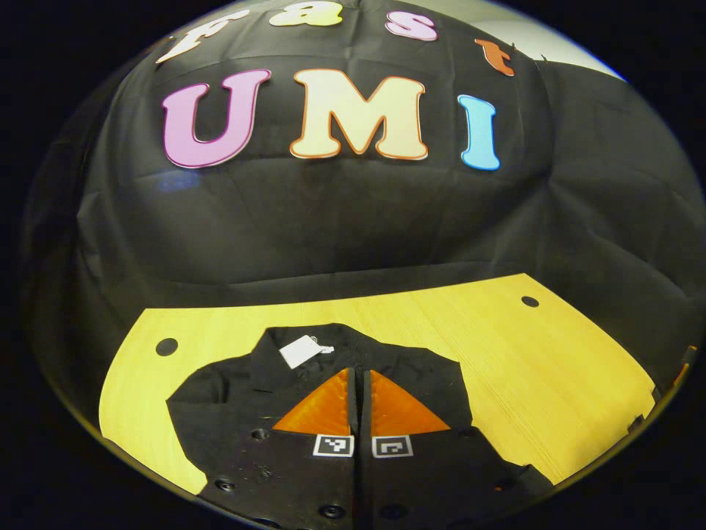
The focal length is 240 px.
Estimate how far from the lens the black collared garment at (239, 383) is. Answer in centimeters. 26.0
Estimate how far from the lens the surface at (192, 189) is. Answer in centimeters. 45.7
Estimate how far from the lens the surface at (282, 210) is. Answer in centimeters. 52.7
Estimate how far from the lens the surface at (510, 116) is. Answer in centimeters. 45.2
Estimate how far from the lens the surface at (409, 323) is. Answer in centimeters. 40.7
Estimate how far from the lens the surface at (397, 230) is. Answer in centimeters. 60.1
